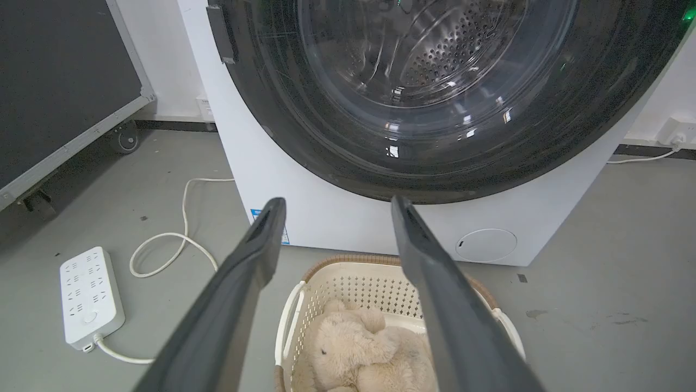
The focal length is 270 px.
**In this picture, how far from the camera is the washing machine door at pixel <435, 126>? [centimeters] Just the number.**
39.8

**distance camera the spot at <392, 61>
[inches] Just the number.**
14.5

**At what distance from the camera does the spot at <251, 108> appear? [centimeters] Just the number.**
36.2

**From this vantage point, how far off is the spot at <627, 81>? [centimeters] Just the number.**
26.4

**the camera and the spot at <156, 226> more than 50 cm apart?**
Yes

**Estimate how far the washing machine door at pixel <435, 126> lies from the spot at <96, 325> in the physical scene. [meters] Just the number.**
0.712

